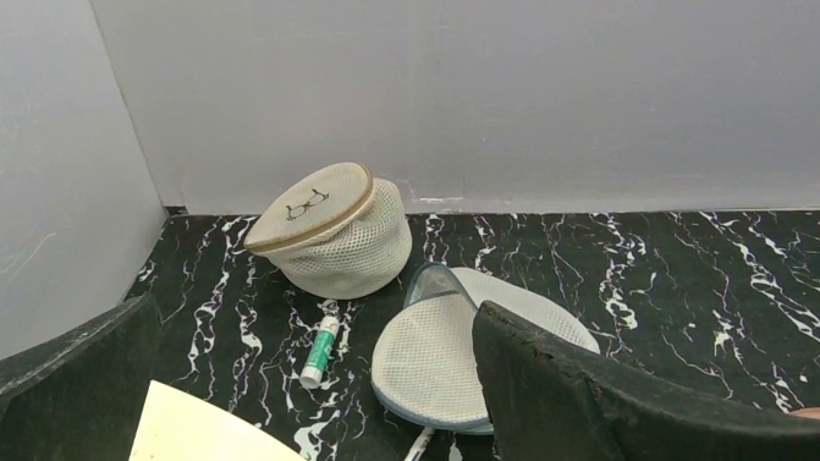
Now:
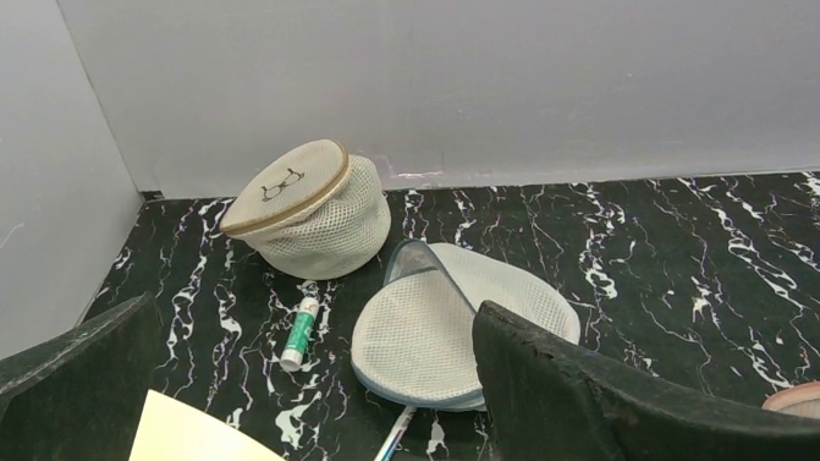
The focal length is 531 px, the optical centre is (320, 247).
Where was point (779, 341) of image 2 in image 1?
[802, 379]
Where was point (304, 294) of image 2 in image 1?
[325, 312]
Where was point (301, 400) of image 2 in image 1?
[319, 417]
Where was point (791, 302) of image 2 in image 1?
[815, 340]
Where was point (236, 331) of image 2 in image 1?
[256, 347]
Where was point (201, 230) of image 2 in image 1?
[223, 246]
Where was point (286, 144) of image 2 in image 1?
[310, 165]
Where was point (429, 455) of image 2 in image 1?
out of view
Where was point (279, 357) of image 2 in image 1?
[298, 374]
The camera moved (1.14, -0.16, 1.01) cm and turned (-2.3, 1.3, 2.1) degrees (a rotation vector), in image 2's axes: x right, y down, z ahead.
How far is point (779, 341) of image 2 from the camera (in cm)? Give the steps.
Same point in image 1: (802, 379)
Lens distortion: small
Without the rotation = (802, 379) rotated by (2.3, -1.3, -2.1) degrees = (781, 337)
Disparity in y = 337 - 341 = -4 px, too small to triangulate
Depth by eye: about 46.3 cm
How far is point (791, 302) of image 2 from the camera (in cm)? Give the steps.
Same point in image 1: (815, 340)
Lens distortion: too large to triangulate
Depth by eye: about 49.2 cm
